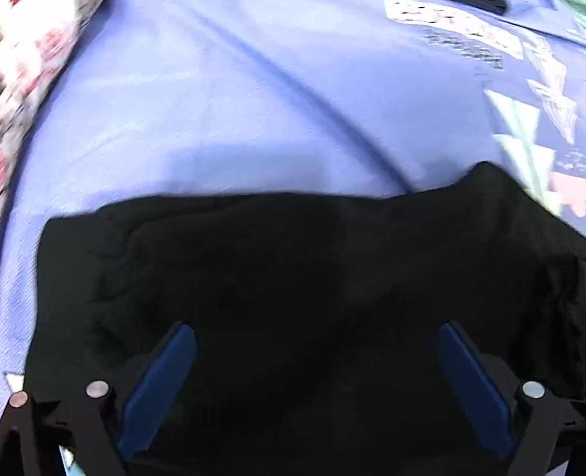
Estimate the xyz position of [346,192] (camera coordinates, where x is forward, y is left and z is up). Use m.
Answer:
(0.212, -0.036, 0.031)

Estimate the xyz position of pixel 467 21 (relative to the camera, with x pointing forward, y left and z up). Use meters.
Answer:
(0.267, -0.199, 0.257)

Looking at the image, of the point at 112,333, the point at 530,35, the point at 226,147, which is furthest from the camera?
the point at 530,35

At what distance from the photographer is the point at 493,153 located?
0.238 m

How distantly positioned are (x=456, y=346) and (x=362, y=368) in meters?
0.078

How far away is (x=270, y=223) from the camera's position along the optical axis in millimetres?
178

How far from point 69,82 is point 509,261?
15.08 inches

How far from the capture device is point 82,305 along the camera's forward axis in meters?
0.153

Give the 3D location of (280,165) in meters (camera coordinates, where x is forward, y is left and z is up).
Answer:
(0.209, 0.008, 0.049)

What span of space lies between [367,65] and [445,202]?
137mm

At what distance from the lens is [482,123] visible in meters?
0.244

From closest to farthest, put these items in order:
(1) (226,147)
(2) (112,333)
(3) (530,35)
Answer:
1. (2) (112,333)
2. (1) (226,147)
3. (3) (530,35)

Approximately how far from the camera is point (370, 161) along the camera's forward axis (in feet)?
0.718

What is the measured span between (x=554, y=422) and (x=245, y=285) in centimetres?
15.0

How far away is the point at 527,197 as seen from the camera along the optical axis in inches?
8.11

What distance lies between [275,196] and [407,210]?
0.083 meters

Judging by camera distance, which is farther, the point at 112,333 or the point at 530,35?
the point at 530,35

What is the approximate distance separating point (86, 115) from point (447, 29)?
35.8 cm

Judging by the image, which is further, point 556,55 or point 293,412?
point 556,55

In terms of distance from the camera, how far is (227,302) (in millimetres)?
164

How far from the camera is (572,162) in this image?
0.836 feet

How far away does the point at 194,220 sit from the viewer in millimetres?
172
